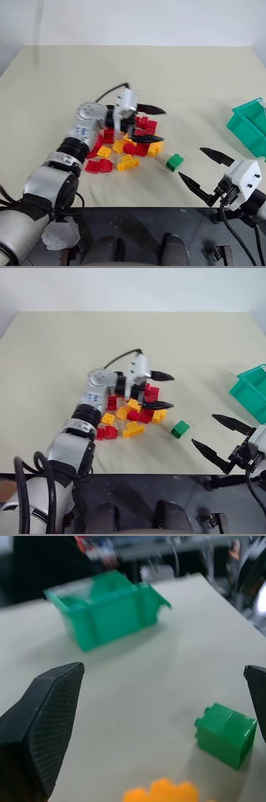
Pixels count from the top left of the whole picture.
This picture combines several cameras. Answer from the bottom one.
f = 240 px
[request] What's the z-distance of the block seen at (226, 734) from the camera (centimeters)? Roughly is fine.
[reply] around 19 centimeters
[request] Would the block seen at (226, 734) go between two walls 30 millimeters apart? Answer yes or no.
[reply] no
